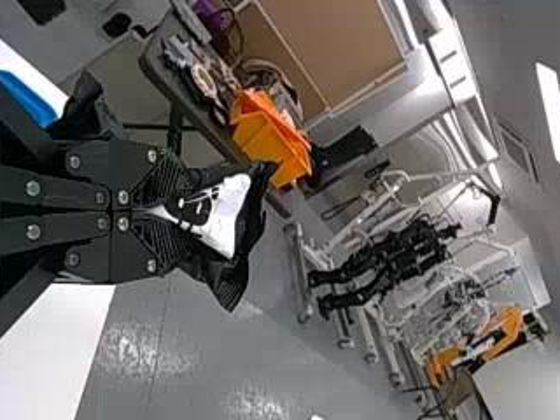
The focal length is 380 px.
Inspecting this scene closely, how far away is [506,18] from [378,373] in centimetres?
357.9

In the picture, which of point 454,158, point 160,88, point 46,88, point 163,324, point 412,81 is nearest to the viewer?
point 46,88

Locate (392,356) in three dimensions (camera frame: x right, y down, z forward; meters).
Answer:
(1.251, 1.619, 4.097)

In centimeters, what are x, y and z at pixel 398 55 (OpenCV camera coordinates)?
(109.3, -143.4, 340.3)

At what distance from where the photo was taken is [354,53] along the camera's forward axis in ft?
10.990

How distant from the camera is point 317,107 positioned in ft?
11.939

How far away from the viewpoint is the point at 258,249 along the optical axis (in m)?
2.884

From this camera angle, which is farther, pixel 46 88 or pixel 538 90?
pixel 538 90

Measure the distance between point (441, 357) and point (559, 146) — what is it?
3747 mm

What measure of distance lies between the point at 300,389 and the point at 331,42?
2.754 m

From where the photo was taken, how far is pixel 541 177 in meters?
4.477

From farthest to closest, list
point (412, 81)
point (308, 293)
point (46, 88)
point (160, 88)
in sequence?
point (412, 81) → point (308, 293) → point (160, 88) → point (46, 88)

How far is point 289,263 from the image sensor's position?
3.251m

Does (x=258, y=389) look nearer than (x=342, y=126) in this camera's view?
Yes

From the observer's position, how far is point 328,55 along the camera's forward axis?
3339 millimetres

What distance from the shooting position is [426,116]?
4651 millimetres

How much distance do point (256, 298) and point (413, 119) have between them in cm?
338.5

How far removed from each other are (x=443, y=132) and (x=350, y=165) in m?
1.330

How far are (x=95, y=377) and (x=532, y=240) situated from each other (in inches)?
276.61

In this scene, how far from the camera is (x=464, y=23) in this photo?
414.6 cm

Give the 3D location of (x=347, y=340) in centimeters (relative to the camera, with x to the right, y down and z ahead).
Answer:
(58.4, 112.2, 322.8)

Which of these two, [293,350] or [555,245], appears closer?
[293,350]

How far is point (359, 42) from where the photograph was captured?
129.84 inches
